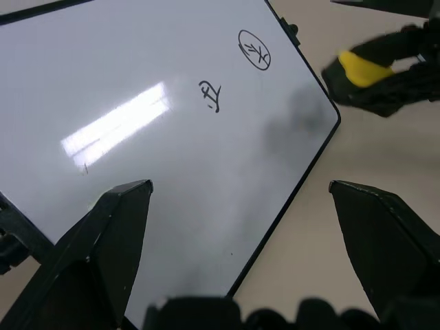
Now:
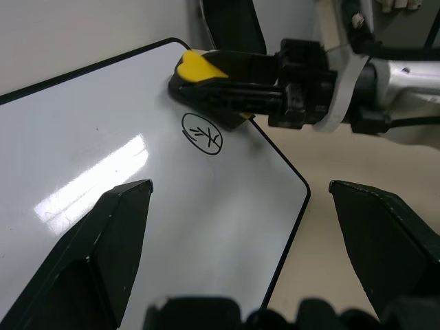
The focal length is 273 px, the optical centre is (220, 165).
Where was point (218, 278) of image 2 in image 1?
[256, 228]
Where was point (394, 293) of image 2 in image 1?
on the gripper
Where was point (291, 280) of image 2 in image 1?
[334, 243]
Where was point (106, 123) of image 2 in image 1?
[154, 43]
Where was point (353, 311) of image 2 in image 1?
on the gripper
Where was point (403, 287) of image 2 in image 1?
on the gripper
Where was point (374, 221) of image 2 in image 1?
on the gripper
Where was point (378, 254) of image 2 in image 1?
on the gripper
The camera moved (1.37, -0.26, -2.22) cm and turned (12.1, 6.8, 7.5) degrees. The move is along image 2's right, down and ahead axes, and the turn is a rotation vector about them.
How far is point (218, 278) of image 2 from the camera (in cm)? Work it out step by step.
Same point in image 1: (256, 228)
Lens distortion: small
Corrected for the turn = (256, 228) rotated by (-12.1, -6.8, -7.5) degrees = (237, 288)
Disparity in x = 237 − 218 = 19 px
Pixels from centre = 237 − 220 = 17 px
Depth = (focal length × move right − pixels from centre × move ahead) ÷ disparity = (273 × 1.37 − 17 × (-2.22)) ÷ 19 = (374.01 − (-37.74)) ÷ 19 = 411.75 ÷ 19 = 21.7 cm
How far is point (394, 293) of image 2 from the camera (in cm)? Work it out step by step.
Same point in image 1: it moves with the camera, so can't triangulate
Depth by eye ≈ 6.7 cm
